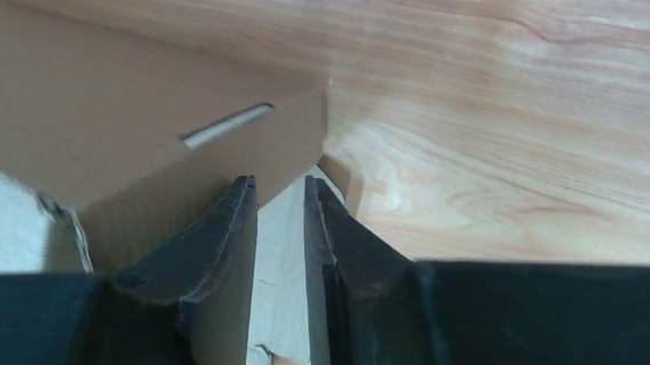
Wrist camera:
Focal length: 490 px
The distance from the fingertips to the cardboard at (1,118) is 3.0 inches.
